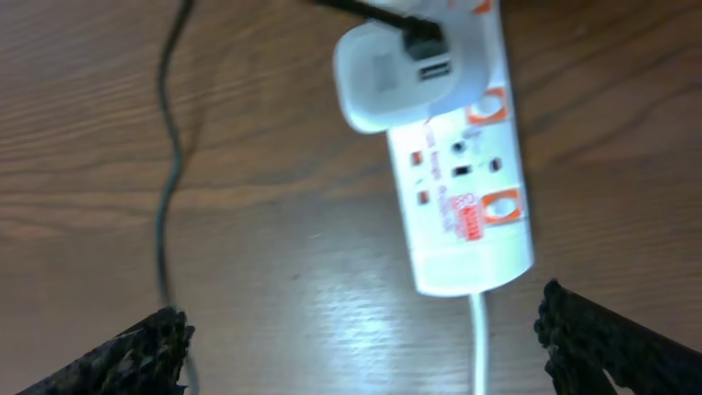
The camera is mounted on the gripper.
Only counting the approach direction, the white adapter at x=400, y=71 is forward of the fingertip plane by 0.095 m.
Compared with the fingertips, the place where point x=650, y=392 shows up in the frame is lower.
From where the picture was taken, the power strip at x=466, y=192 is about 0.193 m away.
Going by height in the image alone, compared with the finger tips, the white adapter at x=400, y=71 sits higher.
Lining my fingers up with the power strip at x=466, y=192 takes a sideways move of 0.064 m to the right.
